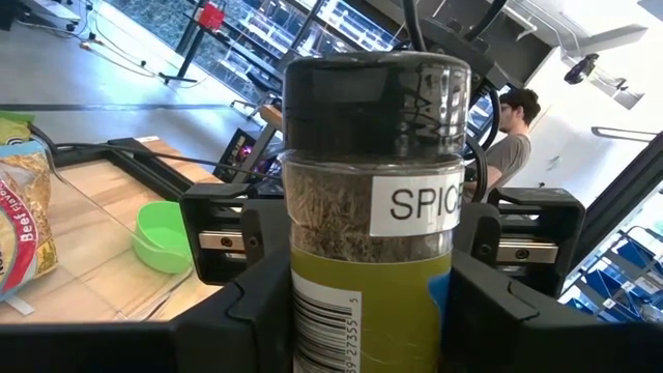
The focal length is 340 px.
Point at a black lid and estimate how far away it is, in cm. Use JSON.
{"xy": [376, 103], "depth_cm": 6.5}
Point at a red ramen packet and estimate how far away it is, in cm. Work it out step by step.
Position in the image: (28, 258)
Endpoints: (28, 142), (28, 281)
Size in the image = 281 − 142 = 139 px
Physical size ≈ 13.4 cm
Depth = focal length × physical size / size in the image = 340 × 13.4 / 139 = 32.8 cm
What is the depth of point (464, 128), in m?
0.074
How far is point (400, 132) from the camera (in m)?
0.066
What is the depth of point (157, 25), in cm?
425.3
